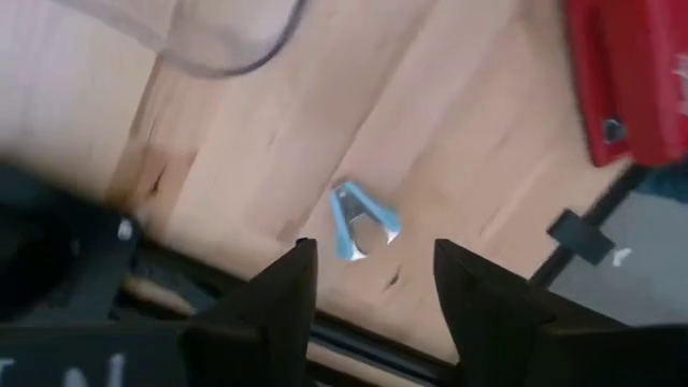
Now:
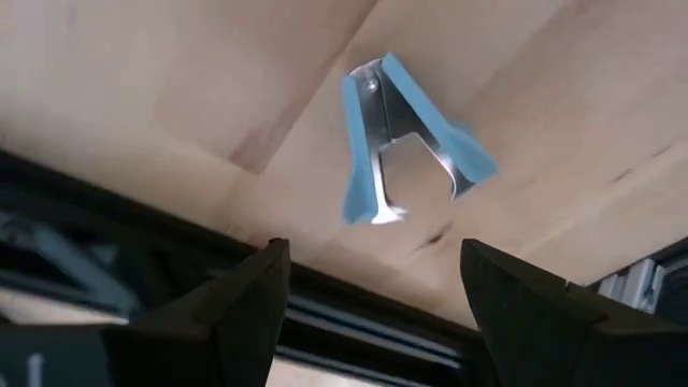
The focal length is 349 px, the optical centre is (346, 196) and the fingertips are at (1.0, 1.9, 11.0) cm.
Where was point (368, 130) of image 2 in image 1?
[343, 213]
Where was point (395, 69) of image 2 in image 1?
[353, 187]
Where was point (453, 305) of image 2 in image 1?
[419, 337]
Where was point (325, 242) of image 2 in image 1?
[328, 288]
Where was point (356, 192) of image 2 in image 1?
[340, 243]
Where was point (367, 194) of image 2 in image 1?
[345, 243]
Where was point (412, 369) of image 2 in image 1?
out of view
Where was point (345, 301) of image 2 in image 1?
[346, 331]
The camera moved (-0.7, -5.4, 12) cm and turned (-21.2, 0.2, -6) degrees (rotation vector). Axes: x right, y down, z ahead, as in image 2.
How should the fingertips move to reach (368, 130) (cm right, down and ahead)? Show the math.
Same point in image 1: (343, 213)
Lens distortion: small
Without the rotation = (343, 213) rotated by (21.2, -0.2, 6) degrees = (347, 80)
Shift in y = 80 - 130 = -50 px
Pixels from centre = 80 - 196 = -116 px
Depth = (focal length · move down - pixels from centre · move ahead) / shift = (349 · (-5.4) - (-116) · 12) / (-50) = (-1884.6 - (-1392)) / (-50) = -492.6 / (-50) = 9.9 cm
Right of the camera = (x - centre x) · depth / focal length = (368 - 346) · 9.9 / 349 = 0.6 cm
Down from the camera = (y - centre y) · depth / focal length = (130 - 196) · 9.9 / 349 = -1.9 cm
From the fingertips = (right, down, depth) - fingertips = (0.6, -1.9, 9.9) - (1.0, 1.9, 11.0) = (-0.4, -3.8, -1.1) cm
Would closing now pinch that exact spot? no
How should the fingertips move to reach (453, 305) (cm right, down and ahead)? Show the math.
Same point in image 1: (419, 337)
Lens distortion: small
Without the rotation = (419, 337) rotated by (21.2, -0.2, 6) degrees = (405, 207)
Shift in y = 207 - 305 = -98 px
Pixels from centre = 207 - 196 = 11 px
Depth = (focal length · move down - pixels from centre · move ahead) / shift = (349 · (-5.4) - 11 · 12) / (-98) = (-1884.6 - 132) / (-98) = -2016.6 / (-98) = 20.6 cm
Right of the camera = (x - centre x) · depth / focal length = (453 - 346) · 20.6 / 349 = 6.3 cm
Down from the camera = (y - centre y) · depth / focal length = (305 - 196) · 20.6 / 349 = 6.4 cm
From the fingertips = (right, down, depth) - fingertips = (6.3, 6.4, 20.6) - (1.0, 1.9, 11.0) = (5.3, 4.5, 9.6) cm
Would closing now pinch that exact spot? no
